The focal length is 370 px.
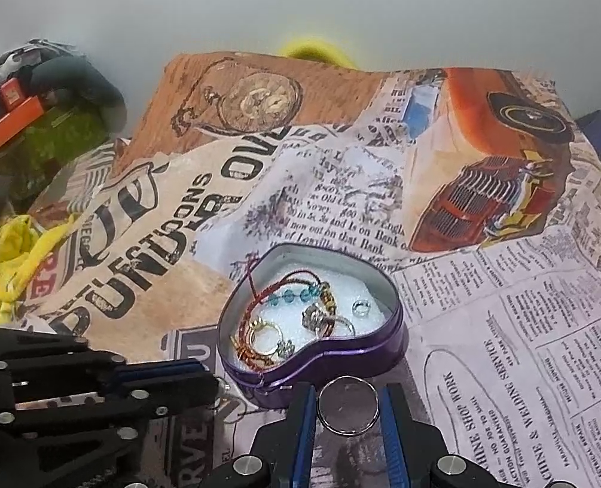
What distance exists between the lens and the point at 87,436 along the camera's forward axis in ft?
0.335

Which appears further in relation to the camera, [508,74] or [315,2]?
[315,2]

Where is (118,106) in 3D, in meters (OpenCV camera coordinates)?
(-0.871, -0.681, 1.533)

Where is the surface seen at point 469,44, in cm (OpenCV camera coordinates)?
(56.3, -73.8, 107.9)

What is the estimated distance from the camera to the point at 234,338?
20.0 centimetres

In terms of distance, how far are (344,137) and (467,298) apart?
238mm

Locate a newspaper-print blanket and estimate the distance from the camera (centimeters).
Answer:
[533,328], 18.0 centimeters

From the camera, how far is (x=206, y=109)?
548 mm

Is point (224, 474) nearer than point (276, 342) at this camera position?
Yes

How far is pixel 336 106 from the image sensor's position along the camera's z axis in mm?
526

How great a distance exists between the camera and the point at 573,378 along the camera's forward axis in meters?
0.147

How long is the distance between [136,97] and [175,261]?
5.118ft

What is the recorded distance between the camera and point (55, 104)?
125.5 cm

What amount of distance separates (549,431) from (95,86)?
1.794m

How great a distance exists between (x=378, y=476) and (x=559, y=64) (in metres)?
1.475

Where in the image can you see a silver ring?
[347,405]

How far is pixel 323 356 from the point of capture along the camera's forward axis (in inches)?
6.90

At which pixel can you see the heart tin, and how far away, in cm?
(354, 355), 17.6 cm

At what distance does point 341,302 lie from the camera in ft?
0.676

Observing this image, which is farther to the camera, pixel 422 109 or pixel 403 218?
pixel 422 109
